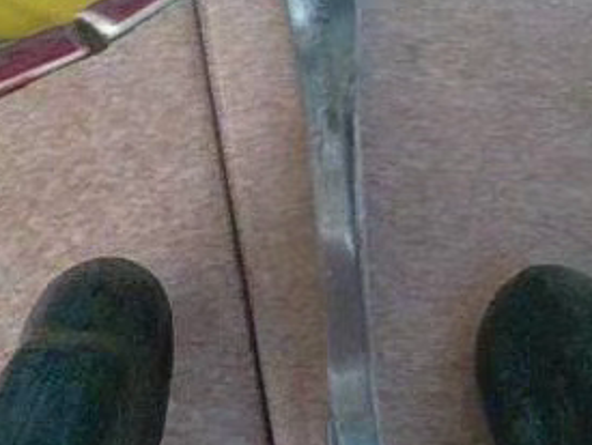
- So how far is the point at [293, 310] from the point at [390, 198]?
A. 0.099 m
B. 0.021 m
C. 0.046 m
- B.
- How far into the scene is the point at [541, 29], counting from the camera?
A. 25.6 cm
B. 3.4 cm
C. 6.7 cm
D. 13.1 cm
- D.
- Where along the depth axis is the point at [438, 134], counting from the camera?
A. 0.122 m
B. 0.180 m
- A.
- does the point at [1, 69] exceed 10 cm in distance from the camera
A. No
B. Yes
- B.
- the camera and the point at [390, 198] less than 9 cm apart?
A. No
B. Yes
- A.
